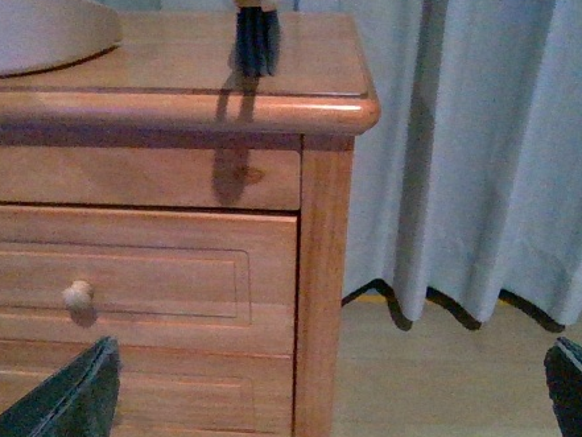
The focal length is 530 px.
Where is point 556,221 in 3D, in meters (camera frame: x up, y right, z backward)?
(-0.005, 0.443, -0.876)

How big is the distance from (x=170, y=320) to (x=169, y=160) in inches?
6.22

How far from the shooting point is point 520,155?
0.758m

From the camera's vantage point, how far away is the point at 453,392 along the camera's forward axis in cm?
81.9

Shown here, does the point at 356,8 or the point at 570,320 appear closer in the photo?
the point at 356,8

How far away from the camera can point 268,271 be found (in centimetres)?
43.8

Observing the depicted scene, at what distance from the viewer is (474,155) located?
0.819 metres

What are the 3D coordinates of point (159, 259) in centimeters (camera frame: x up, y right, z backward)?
(-3.4, -10.9, -43.2)

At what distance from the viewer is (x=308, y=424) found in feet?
1.727

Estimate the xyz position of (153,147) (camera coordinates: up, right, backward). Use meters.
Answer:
(0.052, -0.099, -0.382)

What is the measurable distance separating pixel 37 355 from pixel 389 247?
62.2 centimetres

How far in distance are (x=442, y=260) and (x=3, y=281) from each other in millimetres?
705

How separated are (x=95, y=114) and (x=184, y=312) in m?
0.191

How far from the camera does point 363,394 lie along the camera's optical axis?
80.0 centimetres

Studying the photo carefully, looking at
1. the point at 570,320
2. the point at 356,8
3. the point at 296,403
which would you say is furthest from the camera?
the point at 570,320

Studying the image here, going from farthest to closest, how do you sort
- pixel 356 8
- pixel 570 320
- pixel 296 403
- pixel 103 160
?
pixel 570 320
pixel 356 8
pixel 296 403
pixel 103 160

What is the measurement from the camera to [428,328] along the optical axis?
3.174 feet

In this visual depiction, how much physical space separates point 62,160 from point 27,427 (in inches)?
13.77

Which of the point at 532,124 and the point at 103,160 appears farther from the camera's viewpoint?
the point at 532,124

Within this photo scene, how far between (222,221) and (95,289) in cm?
13.7

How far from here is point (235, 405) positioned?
52.3 centimetres

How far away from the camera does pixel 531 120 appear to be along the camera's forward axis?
0.732 metres
